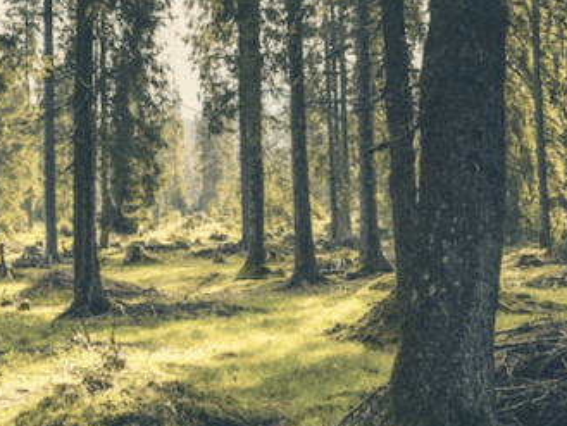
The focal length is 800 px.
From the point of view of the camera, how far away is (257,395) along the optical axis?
32.1 feet

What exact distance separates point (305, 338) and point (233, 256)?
18.0m

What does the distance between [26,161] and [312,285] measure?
3325 cm

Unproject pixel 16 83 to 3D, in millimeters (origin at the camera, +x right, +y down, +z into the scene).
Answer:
(-4475, -2145, 12875)

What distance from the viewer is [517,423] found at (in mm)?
6876

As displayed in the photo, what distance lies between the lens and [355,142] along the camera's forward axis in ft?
99.6

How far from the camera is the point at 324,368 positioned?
36.2 feet

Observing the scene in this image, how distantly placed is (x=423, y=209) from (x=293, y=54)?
12332 millimetres

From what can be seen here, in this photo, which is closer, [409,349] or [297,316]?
[409,349]

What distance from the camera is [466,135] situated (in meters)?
5.93

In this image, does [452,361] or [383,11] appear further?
[383,11]

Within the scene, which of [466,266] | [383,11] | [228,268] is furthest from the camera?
[228,268]

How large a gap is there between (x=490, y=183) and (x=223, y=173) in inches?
2930

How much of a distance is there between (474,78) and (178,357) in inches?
274

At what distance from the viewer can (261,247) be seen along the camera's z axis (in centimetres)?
2257

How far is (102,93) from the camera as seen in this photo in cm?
1719

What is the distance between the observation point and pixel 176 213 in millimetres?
79262

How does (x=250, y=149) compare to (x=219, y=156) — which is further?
(x=219, y=156)

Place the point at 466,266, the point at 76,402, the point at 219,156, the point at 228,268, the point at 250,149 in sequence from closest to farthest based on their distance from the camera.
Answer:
the point at 466,266 → the point at 76,402 → the point at 250,149 → the point at 228,268 → the point at 219,156

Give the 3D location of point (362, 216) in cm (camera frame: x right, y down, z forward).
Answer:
(207, 3, 2219)

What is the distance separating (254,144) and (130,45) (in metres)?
3.78

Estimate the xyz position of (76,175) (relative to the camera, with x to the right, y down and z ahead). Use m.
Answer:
(-4.11, -0.74, 15.62)

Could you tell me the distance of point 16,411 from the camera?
8.83 metres
